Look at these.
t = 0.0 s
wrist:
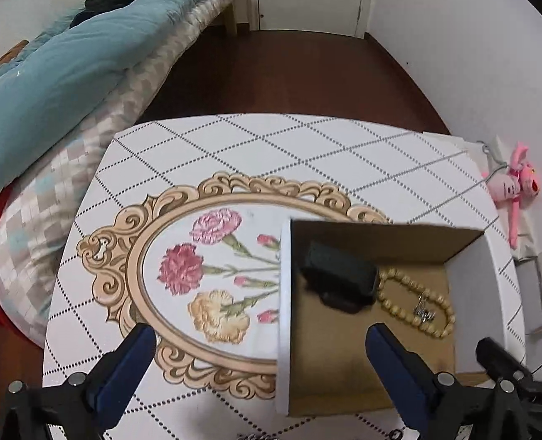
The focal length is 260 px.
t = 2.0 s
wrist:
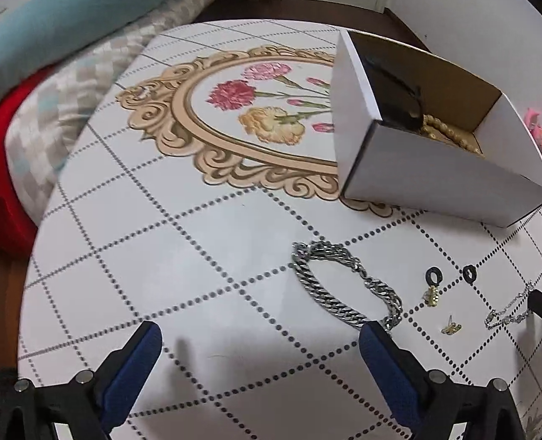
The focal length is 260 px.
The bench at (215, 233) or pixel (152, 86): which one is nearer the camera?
The bench at (215, 233)

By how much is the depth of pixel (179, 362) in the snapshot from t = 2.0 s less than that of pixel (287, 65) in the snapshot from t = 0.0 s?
116.0 cm

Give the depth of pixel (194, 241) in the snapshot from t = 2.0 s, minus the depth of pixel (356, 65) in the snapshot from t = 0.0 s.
-119.2 cm

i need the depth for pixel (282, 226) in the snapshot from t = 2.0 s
15.9 cm

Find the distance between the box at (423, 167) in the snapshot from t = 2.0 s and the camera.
12.4 cm

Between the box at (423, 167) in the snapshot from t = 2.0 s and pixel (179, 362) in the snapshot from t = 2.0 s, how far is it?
17.8 cm

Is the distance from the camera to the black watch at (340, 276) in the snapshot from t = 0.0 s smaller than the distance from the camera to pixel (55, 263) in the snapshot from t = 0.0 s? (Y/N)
Y

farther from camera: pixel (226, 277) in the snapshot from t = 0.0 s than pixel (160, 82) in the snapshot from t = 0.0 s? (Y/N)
N

